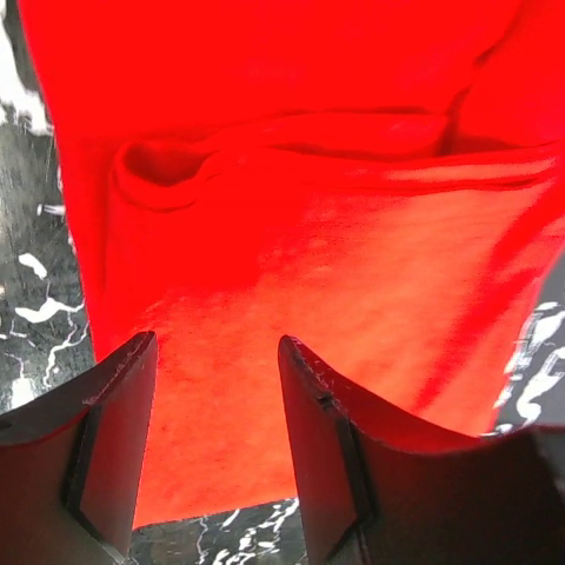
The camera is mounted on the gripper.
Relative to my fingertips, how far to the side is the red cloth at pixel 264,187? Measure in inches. 0.6 inches right
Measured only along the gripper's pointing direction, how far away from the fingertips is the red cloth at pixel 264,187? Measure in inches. 1.4 inches
